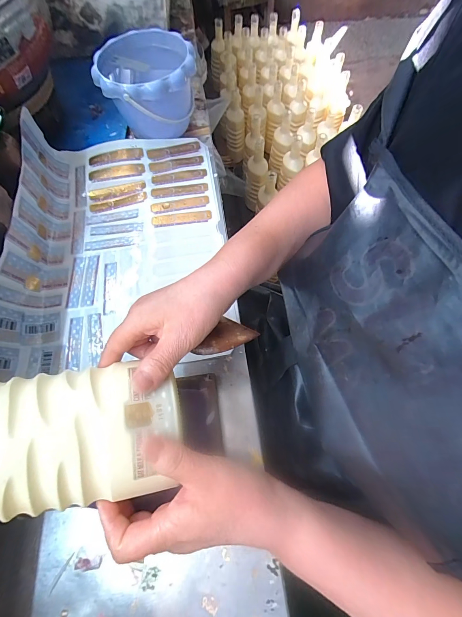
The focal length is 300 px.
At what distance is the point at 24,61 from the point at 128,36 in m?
0.174

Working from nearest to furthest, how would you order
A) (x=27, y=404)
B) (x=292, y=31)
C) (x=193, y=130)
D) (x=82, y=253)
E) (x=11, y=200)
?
(x=27, y=404)
(x=11, y=200)
(x=82, y=253)
(x=193, y=130)
(x=292, y=31)

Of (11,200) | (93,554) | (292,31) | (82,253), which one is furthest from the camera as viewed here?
(292,31)

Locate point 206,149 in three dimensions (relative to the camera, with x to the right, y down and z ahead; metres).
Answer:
(-0.042, -0.275, 0.517)

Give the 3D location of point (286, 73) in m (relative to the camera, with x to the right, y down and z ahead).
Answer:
(0.226, -0.951, 1.215)

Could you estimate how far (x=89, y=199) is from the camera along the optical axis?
483 millimetres

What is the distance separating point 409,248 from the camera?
186 mm

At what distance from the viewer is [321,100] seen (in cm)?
110.2

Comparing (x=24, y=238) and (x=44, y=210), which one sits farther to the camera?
(x=44, y=210)

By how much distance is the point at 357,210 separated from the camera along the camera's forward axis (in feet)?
0.711

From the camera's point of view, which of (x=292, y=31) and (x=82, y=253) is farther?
(x=292, y=31)

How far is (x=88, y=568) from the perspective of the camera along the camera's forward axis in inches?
11.74

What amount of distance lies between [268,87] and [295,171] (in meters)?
0.428

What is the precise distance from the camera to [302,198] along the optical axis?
0.314 metres

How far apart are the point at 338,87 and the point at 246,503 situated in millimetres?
1355

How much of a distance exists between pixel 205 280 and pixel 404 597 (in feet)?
0.883

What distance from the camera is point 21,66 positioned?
1.325 feet

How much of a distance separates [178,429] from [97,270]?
29.2 cm

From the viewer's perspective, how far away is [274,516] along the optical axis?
215 millimetres

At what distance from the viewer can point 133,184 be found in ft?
1.635

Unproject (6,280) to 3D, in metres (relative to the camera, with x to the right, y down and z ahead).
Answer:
(-0.283, -0.035, 0.377)

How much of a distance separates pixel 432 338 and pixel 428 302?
2.1cm
